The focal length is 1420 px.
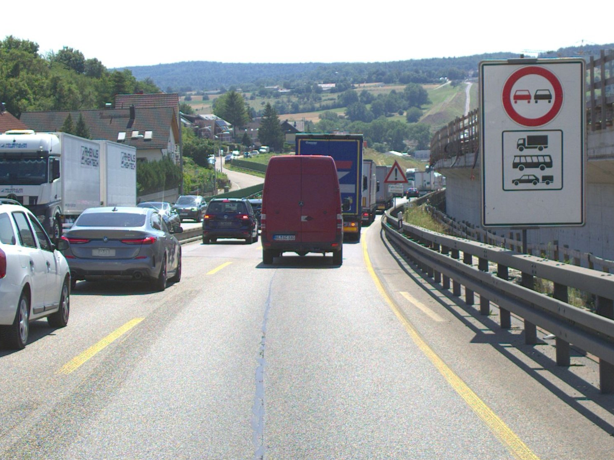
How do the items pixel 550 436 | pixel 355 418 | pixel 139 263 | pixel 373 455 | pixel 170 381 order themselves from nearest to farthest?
pixel 373 455 < pixel 550 436 < pixel 355 418 < pixel 170 381 < pixel 139 263

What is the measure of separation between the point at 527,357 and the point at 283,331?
3515 mm

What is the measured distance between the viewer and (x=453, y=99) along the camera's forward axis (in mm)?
16974

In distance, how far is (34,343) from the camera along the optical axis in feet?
50.4

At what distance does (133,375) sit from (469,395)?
120 inches

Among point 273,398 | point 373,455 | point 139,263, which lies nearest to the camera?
point 373,455

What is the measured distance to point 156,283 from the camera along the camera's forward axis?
77.6 ft

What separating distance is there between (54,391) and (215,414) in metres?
1.76

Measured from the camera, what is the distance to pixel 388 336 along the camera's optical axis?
54.5 feet

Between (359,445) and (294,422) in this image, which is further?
(294,422)

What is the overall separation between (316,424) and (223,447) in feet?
3.58

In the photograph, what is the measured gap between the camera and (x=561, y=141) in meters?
17.0

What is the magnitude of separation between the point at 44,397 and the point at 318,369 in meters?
3.01

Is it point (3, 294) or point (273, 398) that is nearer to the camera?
point (273, 398)

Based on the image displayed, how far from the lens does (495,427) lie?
9.93 m

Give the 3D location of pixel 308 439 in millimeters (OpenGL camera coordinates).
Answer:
(8, -1372, -9360)

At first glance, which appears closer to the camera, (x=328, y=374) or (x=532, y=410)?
(x=532, y=410)

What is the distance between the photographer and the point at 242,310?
66.4 feet

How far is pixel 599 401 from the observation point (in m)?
11.3

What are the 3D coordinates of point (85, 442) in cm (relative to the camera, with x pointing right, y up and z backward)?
(-143, -136, -915)

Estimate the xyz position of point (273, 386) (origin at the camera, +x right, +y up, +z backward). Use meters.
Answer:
(-0.28, -1.32, -12.02)

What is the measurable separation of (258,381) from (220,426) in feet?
8.57

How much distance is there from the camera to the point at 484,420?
10.3 metres
